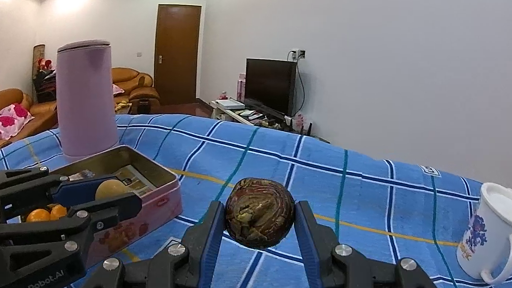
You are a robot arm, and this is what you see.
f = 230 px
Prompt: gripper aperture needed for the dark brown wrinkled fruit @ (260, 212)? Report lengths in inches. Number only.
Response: 1.4

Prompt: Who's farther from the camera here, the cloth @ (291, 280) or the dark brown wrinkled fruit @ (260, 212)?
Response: cloth

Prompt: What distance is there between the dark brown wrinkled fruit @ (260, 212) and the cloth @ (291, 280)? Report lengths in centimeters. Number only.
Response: 11.7

